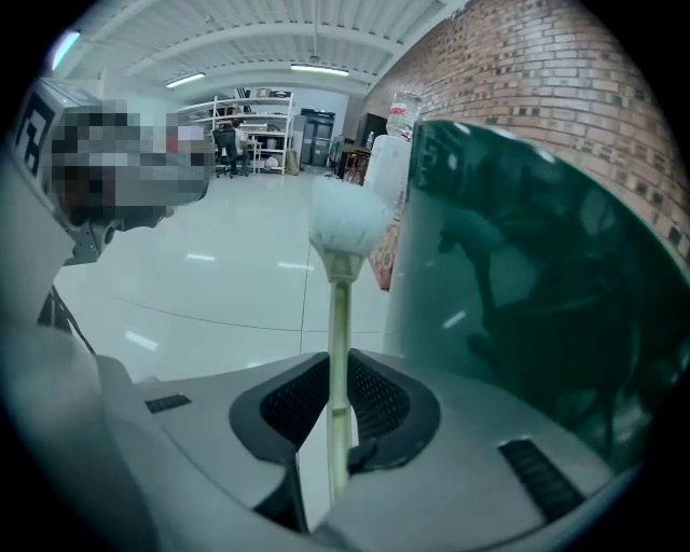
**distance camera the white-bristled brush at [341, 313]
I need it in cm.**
11 cm

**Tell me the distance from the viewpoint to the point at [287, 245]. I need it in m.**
1.04 m

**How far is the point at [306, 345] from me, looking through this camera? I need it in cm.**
54 cm

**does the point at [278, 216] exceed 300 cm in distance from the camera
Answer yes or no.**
No

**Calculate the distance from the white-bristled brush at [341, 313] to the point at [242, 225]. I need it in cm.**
137 cm

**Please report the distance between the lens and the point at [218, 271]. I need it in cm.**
72 cm

